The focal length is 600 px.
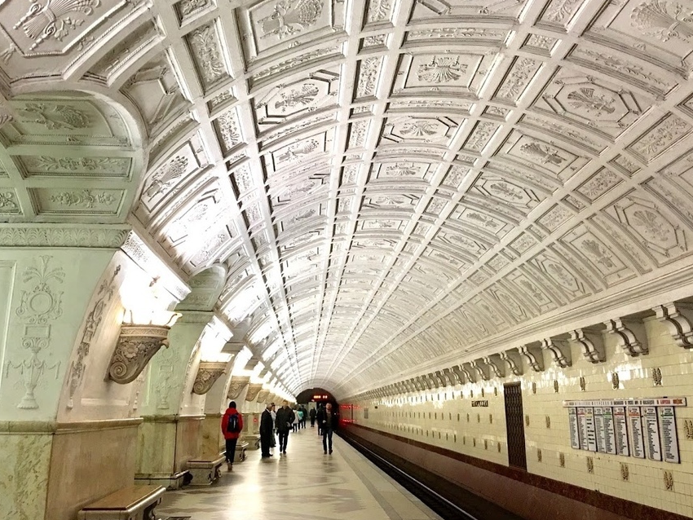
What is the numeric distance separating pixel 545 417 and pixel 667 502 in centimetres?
430

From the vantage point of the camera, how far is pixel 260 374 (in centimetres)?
2773

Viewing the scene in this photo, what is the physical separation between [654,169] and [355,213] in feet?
19.4

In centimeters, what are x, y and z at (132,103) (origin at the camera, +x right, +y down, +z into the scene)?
(-202, -148, 552)

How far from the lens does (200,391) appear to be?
14.1 meters

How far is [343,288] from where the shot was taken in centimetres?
1969

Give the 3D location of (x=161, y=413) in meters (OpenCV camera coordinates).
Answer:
(-3.86, 3.19, 12.36)

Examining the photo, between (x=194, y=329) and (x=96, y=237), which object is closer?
(x=96, y=237)

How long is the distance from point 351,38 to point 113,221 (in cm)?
337

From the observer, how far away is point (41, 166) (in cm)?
627

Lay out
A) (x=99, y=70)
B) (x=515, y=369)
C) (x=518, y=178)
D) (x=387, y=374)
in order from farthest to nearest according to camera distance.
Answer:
(x=387, y=374), (x=515, y=369), (x=518, y=178), (x=99, y=70)

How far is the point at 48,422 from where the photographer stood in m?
6.28

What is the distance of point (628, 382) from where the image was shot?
34.9 feet

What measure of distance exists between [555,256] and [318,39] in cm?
705

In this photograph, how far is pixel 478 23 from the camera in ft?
20.7

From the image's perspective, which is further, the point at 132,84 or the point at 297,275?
the point at 297,275

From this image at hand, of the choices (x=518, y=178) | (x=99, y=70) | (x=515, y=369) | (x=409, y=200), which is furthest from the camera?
(x=515, y=369)

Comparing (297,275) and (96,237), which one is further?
(297,275)

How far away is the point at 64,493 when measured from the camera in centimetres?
650

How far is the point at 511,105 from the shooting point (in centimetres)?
800

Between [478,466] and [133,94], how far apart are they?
16.3 metres

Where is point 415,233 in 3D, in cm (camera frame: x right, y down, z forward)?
(157, -61, 1367)

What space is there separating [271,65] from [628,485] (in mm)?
9243
